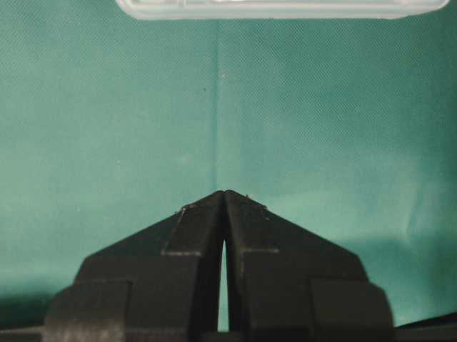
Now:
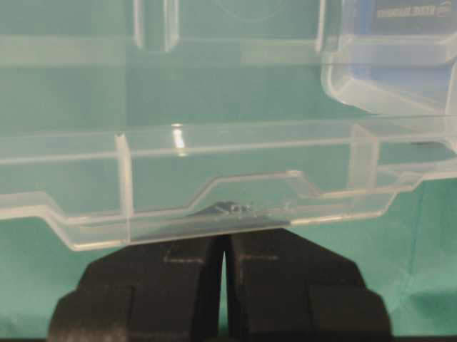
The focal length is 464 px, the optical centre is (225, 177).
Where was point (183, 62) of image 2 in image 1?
out of view
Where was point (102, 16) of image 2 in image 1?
out of view
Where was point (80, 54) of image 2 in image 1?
out of view
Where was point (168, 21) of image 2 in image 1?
out of view
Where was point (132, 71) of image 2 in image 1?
out of view
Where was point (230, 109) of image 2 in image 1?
out of view
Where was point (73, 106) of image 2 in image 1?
out of view
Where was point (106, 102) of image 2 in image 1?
out of view
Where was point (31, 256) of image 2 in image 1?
out of view
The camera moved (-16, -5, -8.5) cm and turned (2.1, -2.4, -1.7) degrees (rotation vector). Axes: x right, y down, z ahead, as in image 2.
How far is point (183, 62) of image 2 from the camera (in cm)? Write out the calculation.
Match in image 1: out of view, so can't triangulate
Depth ≈ 31.5 cm
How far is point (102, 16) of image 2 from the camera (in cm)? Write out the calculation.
Match in image 1: out of view, so can't triangulate
Depth ≈ 30.0 cm
